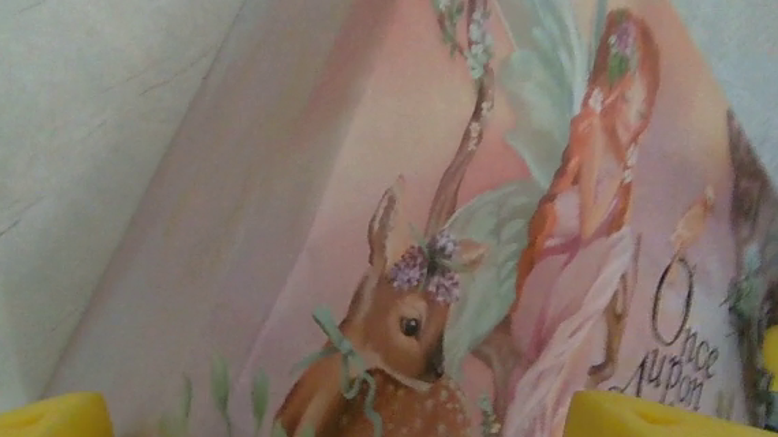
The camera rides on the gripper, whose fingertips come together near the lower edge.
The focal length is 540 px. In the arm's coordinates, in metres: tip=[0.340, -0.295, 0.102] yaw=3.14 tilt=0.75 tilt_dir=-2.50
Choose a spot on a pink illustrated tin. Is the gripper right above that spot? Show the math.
Pink illustrated tin: at (314, 202)
Spot straight below the gripper: (338, 420)
Offset right in the picture ~ -0.008 m
Offset up in the picture ~ 0.038 m
Picture right, in the arm's axes = (cos(yaw), sin(yaw)) = (cos(3.14), sin(3.14)) = (-1.000, 0.002)
Picture up, in the arm's axes = (-sin(yaw), cos(yaw)) = (-0.002, -1.000)
Move = offset right * picture right + offset up * picture up = -0.008 * (-1.000, 0.002) + 0.038 * (-0.002, -1.000) = (0.008, -0.038) m
New position = tip + move = (0.340, -0.295) + (0.008, -0.038) = (0.348, -0.333) m
Distance to move = sqrt(0.008**2 + (-0.038)**2) = 0.039 m
Lined up (within 0.02 m)? 0.039 >= 0.02, so no
